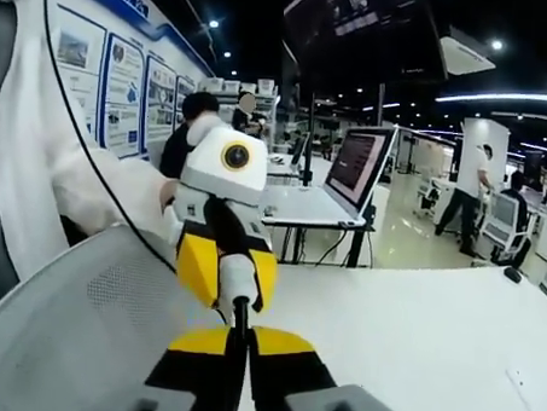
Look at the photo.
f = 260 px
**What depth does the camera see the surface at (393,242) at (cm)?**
279.4 cm

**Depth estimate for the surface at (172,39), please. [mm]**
2548 mm

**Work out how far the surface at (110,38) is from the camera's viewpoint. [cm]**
138.6 cm

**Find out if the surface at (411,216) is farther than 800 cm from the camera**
no

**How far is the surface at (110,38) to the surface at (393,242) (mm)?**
3529 mm

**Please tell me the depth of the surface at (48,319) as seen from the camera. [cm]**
12.3 cm

